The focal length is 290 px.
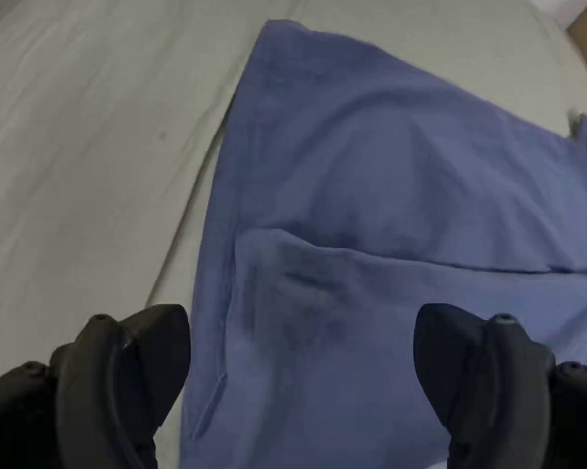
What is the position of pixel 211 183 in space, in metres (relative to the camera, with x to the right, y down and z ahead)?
(-0.051, -0.031, 0.172)

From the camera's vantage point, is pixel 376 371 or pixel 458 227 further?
pixel 458 227

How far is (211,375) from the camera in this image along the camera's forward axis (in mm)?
151

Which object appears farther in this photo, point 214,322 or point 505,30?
point 505,30

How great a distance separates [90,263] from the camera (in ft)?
0.485

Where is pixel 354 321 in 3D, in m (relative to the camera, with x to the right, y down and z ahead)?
(0.038, 0.055, 0.174)

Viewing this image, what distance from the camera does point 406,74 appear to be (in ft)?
0.722

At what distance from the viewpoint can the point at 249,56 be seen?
19.7cm

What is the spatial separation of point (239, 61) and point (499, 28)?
45.1cm

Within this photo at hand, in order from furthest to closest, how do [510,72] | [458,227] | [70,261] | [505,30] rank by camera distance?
[505,30]
[510,72]
[458,227]
[70,261]

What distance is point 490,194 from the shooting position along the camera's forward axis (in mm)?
211

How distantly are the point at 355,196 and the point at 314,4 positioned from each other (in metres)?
0.212

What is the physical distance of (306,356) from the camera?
0.535 feet

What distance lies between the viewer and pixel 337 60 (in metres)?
0.208

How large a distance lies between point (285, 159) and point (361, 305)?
10.5cm

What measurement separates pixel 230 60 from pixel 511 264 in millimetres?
290

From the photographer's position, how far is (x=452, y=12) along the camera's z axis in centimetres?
28.2

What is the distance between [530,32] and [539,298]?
55.2cm

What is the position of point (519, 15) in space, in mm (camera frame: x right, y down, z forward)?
(500, -452, 363)

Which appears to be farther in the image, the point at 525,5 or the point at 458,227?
the point at 525,5

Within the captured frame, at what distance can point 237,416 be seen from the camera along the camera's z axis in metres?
0.148

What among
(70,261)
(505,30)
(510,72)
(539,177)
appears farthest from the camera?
(505,30)

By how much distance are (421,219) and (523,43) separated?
0.466m
